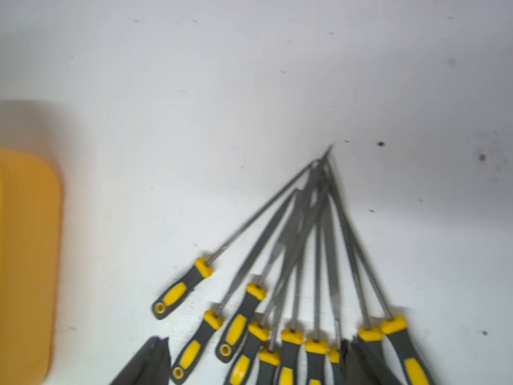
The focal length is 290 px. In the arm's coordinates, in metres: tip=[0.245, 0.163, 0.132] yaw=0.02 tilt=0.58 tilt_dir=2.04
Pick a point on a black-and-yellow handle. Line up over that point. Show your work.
Black-and-yellow handle: at (169, 300)
Spot straight below the gripper: (296, 270)
Gap right in the image ≈ -0.102 m
Gap up in the image ≈ -0.028 m
Image right, in the arm's axes = (cos(yaw), sin(yaw)) = (cos(0.02), sin(0.02)) = (1.000, 0.020)
Image up, in the arm's axes = (-sin(yaw), cos(yaw)) = (-0.020, 1.000)
Move = gap right × image right + gap up × image up = -0.102 × (1.000, 0.020) + (-0.028) × (-0.020, 1.000) = (-0.101, -0.030) m
New position = tip + move = (0.245, 0.163) + (-0.101, -0.030) = (0.144, 0.133) m
Length of the move = √((-0.101)² + (-0.030)²) = 0.105 m
Lined up before the move (within 0.02 m)? 0.105 ≥ 0.02, so no
